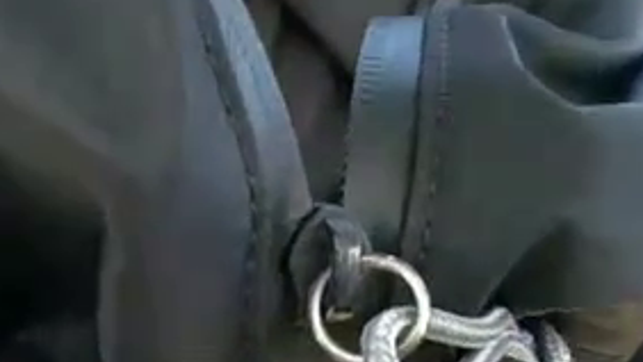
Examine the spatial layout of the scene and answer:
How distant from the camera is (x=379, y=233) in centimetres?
9.1

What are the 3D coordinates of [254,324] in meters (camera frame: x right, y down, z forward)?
(-0.008, 0.017, 0.087)

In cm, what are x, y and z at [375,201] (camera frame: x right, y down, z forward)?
(0.6, 0.3, 9.1)

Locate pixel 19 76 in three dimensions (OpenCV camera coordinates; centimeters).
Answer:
(-3.3, -1.2, 7.9)

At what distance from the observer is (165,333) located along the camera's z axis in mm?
85

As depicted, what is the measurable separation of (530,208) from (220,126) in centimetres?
4.0

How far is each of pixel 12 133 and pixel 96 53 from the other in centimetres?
1.3

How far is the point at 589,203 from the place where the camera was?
0.10m

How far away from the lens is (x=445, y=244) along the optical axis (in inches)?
3.67

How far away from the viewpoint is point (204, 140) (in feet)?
0.27

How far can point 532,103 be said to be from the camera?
95 millimetres

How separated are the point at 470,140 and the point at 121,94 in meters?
0.04

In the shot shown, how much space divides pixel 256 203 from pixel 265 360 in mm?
20

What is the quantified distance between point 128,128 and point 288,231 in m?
0.02

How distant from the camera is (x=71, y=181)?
0.268ft

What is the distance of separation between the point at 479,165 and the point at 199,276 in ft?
0.12

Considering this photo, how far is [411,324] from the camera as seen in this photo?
87mm

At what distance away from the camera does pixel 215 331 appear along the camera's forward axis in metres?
0.09
